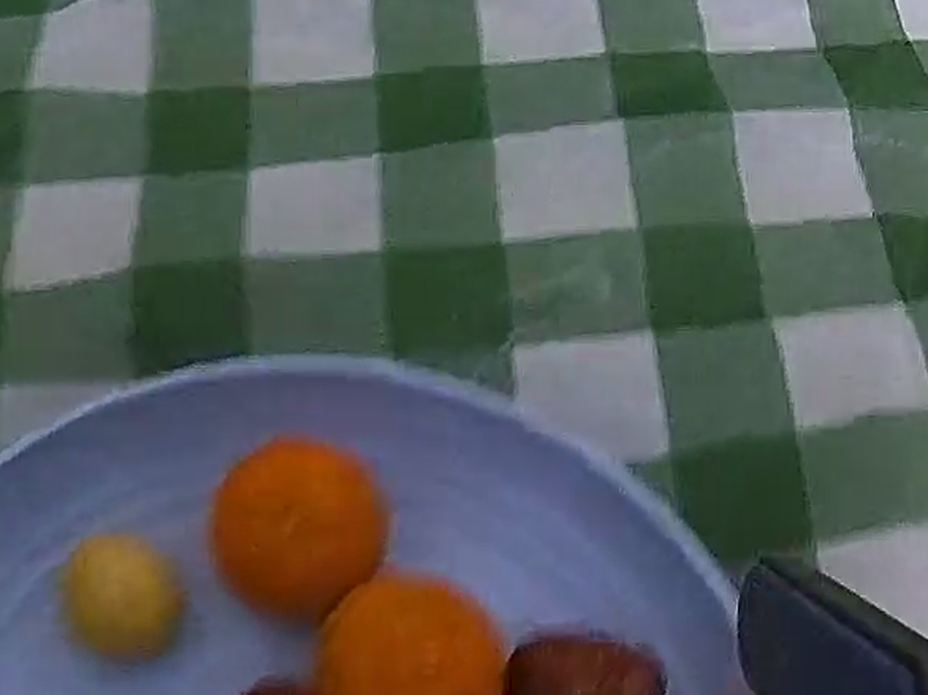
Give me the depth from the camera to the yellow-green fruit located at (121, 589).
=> Approximately 23.3 centimetres.
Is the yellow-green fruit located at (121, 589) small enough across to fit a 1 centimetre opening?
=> Nope.
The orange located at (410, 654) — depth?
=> Approximately 21.5 centimetres.
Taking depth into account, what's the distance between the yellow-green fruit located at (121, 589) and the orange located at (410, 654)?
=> Approximately 6.2 centimetres.
